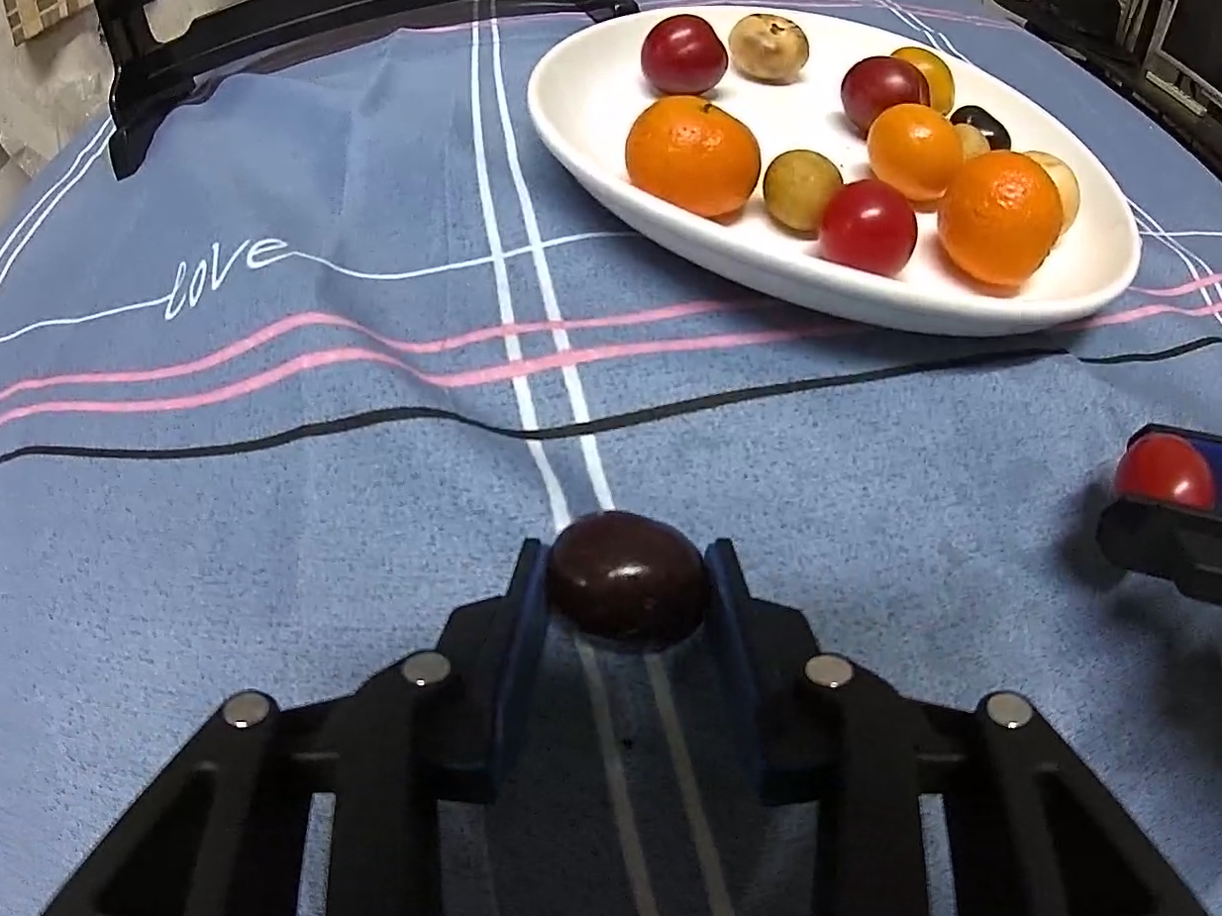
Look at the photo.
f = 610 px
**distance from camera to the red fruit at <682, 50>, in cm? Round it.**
23 cm or so.

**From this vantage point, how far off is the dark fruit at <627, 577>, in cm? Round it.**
It's 10 cm away.

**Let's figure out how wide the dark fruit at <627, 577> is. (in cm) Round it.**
The dark fruit at <627, 577>: about 3 cm.

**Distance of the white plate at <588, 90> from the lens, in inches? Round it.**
I'd estimate 9 in.

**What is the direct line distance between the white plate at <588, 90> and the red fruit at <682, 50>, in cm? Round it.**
Somewhere around 5 cm.

